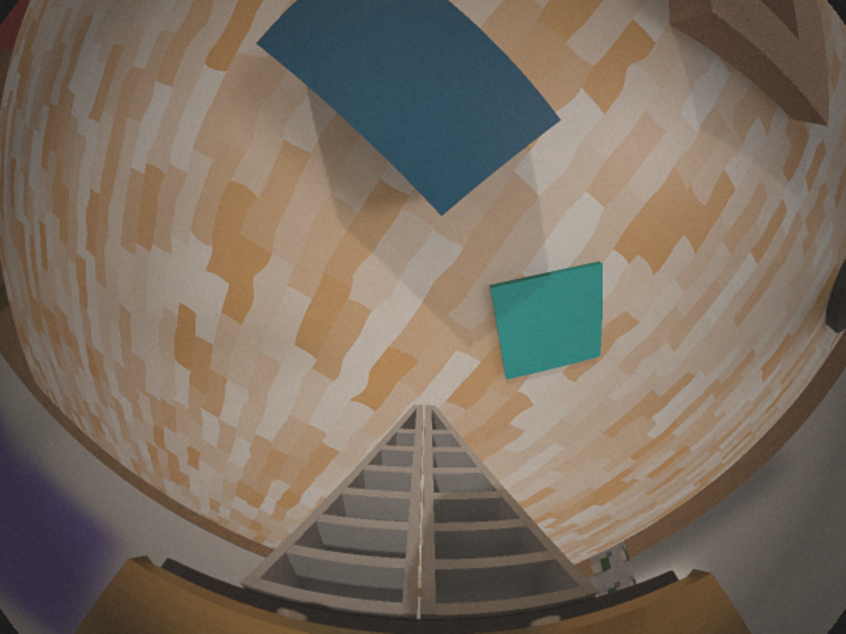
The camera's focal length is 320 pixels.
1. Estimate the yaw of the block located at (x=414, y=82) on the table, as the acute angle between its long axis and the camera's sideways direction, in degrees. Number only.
47
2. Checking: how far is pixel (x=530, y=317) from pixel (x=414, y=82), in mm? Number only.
115
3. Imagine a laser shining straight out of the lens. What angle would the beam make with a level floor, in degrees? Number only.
60
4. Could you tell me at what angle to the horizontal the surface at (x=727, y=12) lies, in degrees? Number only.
1
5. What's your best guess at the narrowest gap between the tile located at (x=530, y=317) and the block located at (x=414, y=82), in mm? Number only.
46
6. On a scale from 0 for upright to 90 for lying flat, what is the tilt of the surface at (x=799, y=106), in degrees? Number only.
0
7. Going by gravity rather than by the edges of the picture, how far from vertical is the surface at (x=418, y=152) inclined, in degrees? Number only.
90
